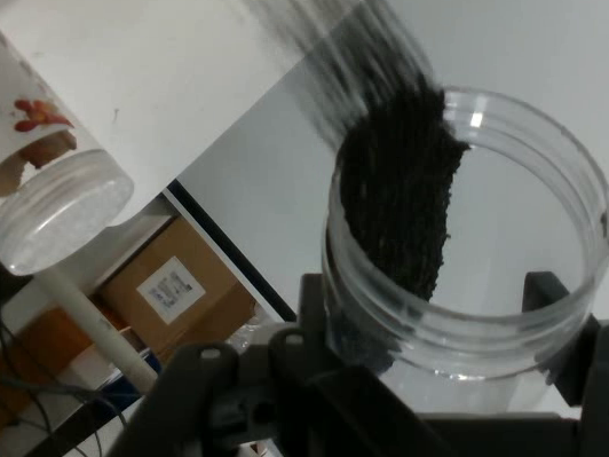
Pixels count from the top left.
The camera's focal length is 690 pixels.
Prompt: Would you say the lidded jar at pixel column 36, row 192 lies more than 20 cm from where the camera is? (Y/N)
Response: Y

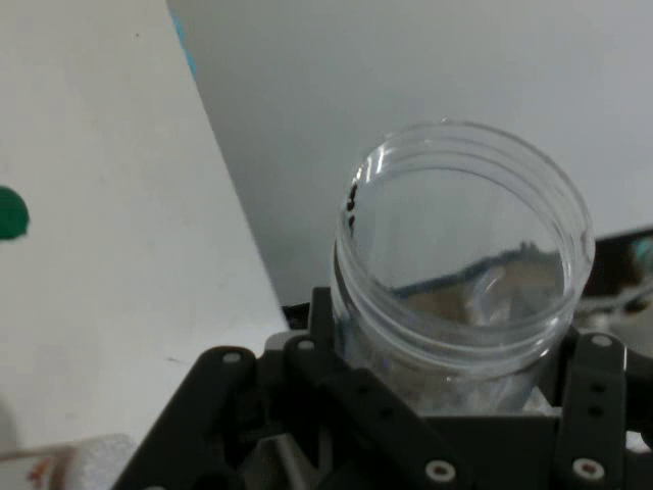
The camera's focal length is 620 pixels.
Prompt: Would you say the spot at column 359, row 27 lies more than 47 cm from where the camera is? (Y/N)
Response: Y

